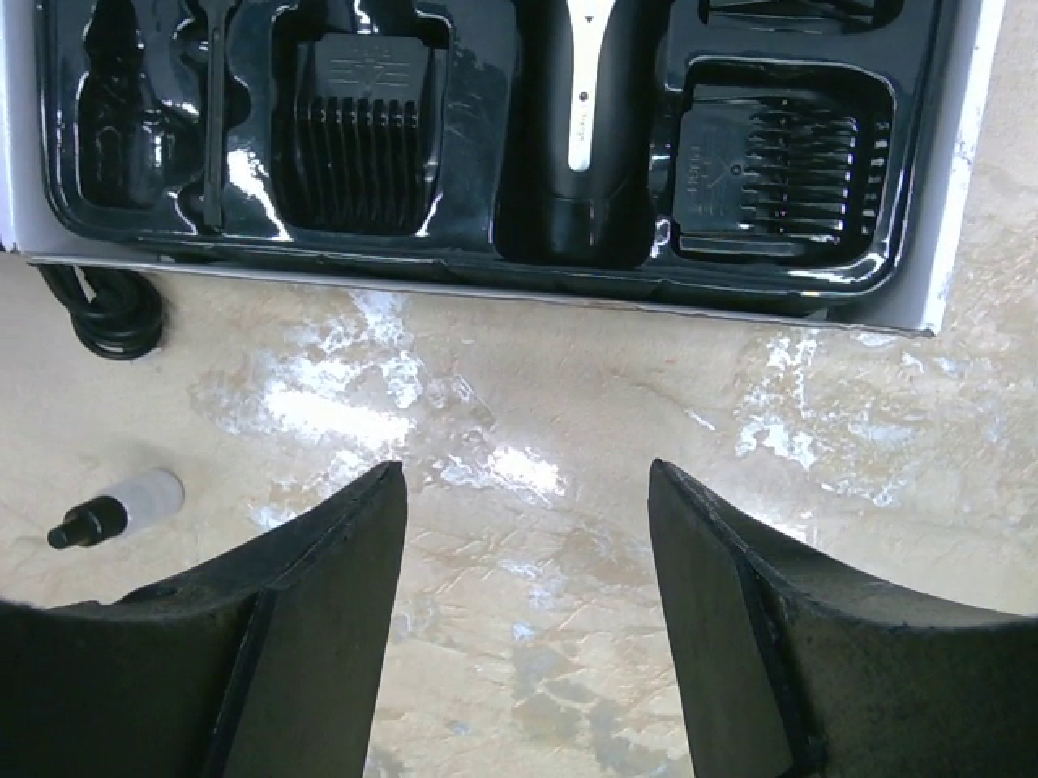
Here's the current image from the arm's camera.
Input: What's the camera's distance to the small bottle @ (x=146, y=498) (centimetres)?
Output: 24.8 cm
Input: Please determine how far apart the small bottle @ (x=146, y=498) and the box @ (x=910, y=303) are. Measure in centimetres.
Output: 27.2 cm
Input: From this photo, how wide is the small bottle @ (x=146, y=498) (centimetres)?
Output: 1.7 cm
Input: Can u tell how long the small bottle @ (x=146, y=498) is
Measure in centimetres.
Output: 5.4 cm
